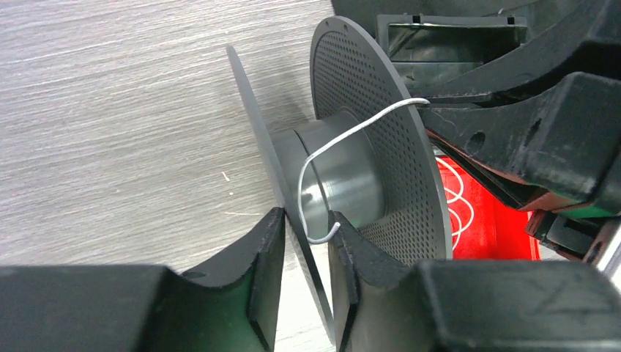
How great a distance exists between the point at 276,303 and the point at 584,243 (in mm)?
101

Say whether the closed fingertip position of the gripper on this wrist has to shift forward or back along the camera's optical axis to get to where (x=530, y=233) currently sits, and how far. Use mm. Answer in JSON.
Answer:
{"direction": "back", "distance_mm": 41}

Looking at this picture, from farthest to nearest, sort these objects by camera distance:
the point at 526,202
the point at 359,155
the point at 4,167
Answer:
the point at 4,167 > the point at 359,155 > the point at 526,202

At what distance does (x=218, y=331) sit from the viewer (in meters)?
0.054

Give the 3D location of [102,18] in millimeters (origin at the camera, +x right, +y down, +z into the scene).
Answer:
(-199, -152, 299)

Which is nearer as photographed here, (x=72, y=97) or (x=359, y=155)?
(x=359, y=155)

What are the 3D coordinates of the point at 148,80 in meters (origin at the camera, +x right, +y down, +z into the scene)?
(-0.157, -0.095, 0.305)

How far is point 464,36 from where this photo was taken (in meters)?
0.292

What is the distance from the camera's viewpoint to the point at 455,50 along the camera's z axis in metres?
0.327

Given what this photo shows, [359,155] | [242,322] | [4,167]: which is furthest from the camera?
[4,167]

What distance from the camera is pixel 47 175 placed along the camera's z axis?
29.0cm

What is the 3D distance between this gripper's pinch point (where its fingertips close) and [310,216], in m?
0.022

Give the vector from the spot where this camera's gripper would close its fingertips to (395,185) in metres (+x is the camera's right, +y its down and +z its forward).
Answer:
(0.047, -0.014, 0.015)

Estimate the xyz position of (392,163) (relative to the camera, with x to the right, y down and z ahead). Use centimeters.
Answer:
(4.2, -0.8, 16.2)

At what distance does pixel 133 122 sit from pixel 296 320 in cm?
25.2

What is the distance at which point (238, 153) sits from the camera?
31.6 cm

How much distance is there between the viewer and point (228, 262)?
82 millimetres

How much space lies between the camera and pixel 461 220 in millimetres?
344

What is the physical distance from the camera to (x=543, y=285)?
1.26 inches

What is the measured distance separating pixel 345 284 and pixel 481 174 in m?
0.107

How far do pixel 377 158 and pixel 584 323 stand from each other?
147mm

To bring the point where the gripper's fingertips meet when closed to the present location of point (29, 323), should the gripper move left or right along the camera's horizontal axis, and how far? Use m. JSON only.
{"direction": "left", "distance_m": 0.024}

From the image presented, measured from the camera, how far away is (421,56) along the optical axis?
1.097ft

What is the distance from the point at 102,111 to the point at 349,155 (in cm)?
25.7

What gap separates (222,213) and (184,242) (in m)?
0.046

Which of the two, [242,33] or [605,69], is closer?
[605,69]

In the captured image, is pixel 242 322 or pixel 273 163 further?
pixel 273 163
